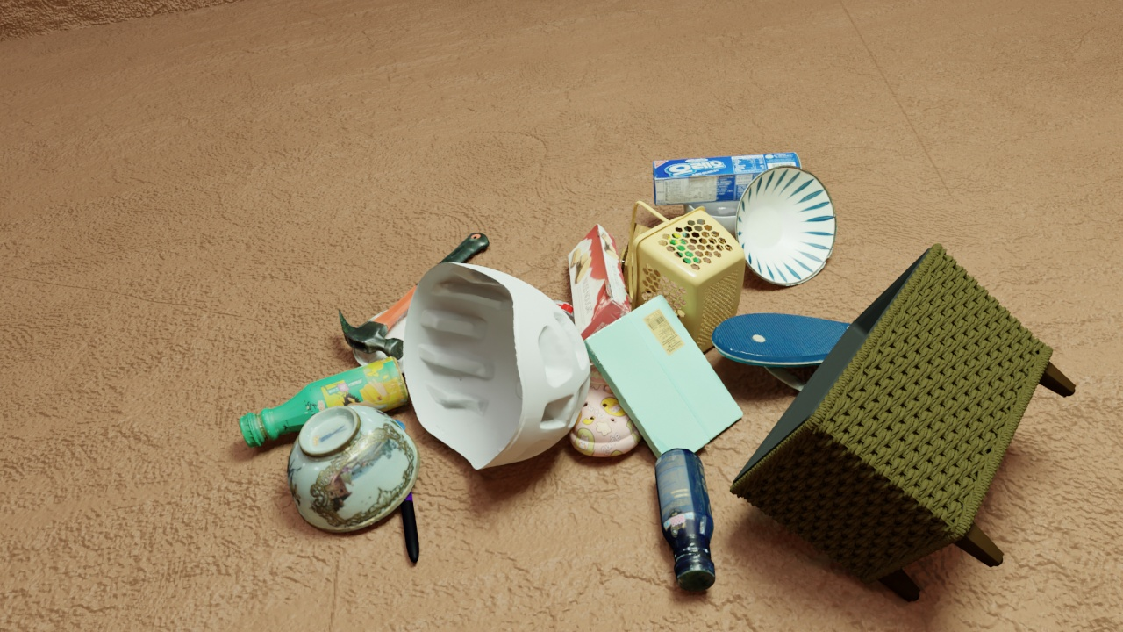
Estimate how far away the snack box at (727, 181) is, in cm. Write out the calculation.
Edge pixels: (653, 176), (800, 166)
Real span: about 23.3 cm
Span in pixels = sqrt((800 - 653)^2 + (176 - 166)^2) = 147 px
Focal length: about 810 px
Distance from the camera = focal length * real span / span in pixels = 810 * 23.3 / 147 = 128.4 cm
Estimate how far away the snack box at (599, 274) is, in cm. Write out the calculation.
Edge pixels: (589, 230), (610, 323)
Real span: about 13.5 cm
Span in pixels = sqrt((610 - 589)^2 + (323 - 230)^2) = 95 px
Distance from the camera = focal length * real span / span in pixels = 810 * 13.5 / 95 = 115.1 cm
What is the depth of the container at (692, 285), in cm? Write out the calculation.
Edge pixels: (702, 208), (702, 350)
Real span: about 19.4 cm
Span in pixels = 350 - 208 = 142 px
Distance from the camera = focal length * real span / span in pixels = 810 * 19.4 / 142 = 110.7 cm
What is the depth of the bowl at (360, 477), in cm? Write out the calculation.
Edge pixels: (287, 466), (419, 466)
Real span: about 15.6 cm
Span in pixels = 419 - 287 = 132 px
Distance from the camera = focal length * real span / span in pixels = 810 * 15.6 / 132 = 95.7 cm
